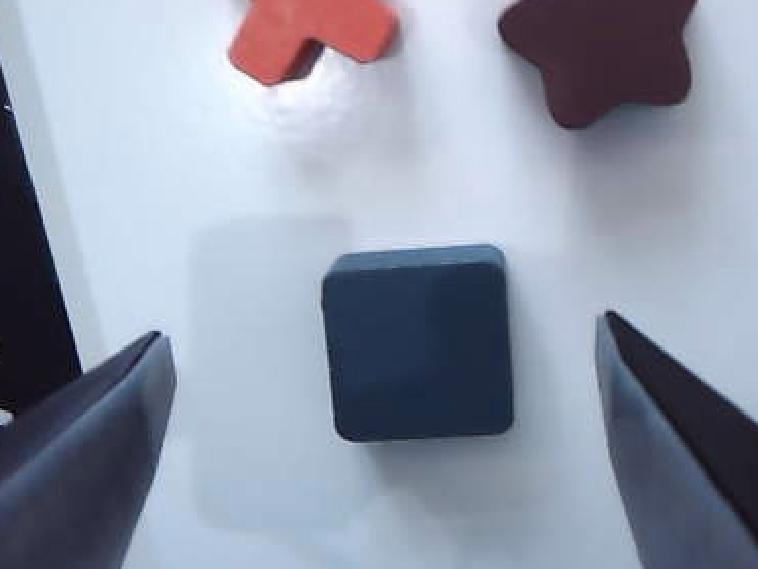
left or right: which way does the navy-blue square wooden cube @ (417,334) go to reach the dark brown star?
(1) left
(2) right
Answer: 2
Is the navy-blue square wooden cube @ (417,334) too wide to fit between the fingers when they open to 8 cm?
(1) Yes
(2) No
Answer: 2
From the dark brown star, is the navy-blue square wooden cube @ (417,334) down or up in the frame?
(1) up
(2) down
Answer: 2
